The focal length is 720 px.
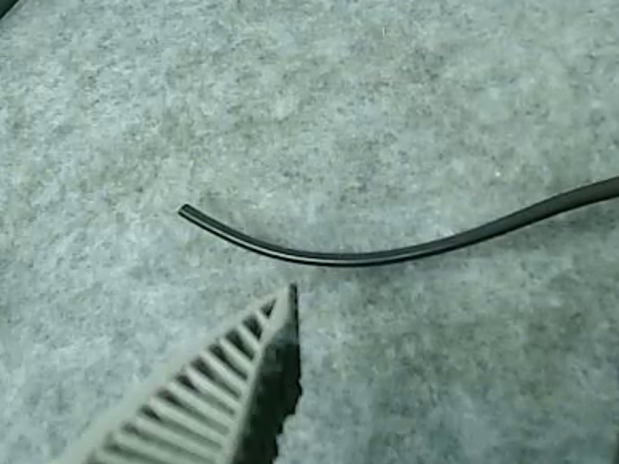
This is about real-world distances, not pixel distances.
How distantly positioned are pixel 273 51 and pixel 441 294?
0.298ft

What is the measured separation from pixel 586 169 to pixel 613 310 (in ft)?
0.118

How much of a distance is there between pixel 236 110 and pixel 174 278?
51 mm

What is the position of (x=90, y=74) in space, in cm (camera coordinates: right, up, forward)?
(-6.8, 4.9, 22.8)

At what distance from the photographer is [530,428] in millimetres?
154

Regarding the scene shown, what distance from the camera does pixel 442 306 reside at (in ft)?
0.556

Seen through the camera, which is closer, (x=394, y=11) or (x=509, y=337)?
(x=509, y=337)

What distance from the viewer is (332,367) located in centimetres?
17.1

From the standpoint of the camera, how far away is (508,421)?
0.512ft

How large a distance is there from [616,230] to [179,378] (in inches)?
4.40

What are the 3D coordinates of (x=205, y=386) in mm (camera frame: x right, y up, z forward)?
(-14, -21, 100)

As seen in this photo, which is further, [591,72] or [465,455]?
[591,72]

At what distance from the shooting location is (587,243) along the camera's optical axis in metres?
0.166

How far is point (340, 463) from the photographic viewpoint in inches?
6.39

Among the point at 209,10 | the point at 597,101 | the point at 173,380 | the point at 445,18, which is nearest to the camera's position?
the point at 173,380

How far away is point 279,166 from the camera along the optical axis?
7.74 inches

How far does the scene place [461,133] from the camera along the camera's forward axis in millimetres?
186

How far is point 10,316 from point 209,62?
8.9 cm

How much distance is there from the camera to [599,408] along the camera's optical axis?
0.152 metres

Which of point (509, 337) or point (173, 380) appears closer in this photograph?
point (173, 380)

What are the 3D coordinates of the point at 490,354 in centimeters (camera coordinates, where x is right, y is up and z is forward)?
(4.1, -2.8, 16.2)

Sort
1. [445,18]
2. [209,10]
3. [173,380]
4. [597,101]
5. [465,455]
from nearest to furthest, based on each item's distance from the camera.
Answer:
[173,380], [465,455], [597,101], [445,18], [209,10]

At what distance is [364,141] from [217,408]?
0.111m
